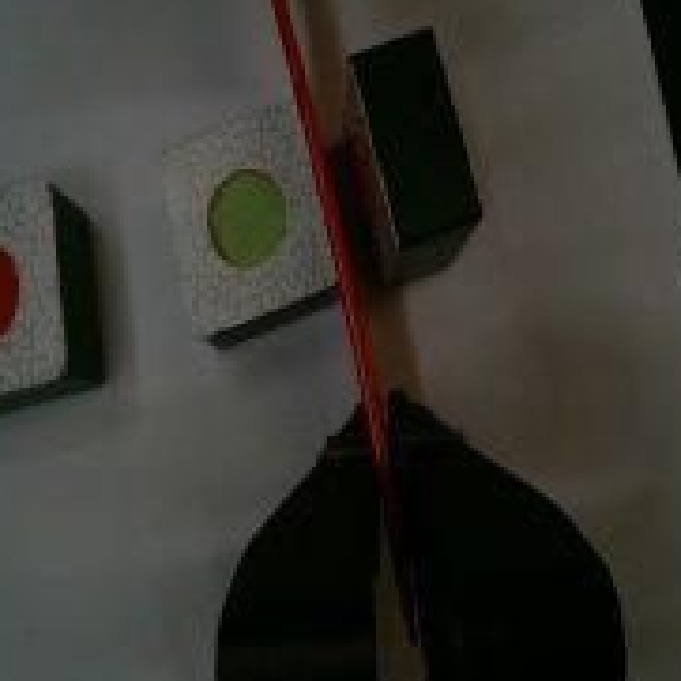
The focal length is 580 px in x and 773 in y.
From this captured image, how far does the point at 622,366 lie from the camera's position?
150mm

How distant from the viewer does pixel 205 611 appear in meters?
0.15

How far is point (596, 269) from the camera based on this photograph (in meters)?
0.15

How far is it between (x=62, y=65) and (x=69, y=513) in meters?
0.09

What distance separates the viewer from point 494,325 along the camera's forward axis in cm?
15.2

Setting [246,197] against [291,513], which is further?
[246,197]

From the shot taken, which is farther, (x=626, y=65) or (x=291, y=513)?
(x=626, y=65)

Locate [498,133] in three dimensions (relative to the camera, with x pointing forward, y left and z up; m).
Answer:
(0.156, -0.043, 0.042)

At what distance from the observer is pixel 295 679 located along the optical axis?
0.07 m

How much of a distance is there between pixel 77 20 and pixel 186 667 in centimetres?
13.2

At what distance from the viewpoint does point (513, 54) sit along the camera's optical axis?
0.517 ft

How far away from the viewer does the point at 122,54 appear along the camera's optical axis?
0.527 ft

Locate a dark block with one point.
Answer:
(415,152)

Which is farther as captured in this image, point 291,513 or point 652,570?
point 652,570

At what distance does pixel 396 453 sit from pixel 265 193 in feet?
0.18

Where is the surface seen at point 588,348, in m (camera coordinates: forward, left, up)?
(0.151, -0.066, -0.002)

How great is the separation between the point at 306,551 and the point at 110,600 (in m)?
0.09

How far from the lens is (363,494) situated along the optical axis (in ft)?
0.32
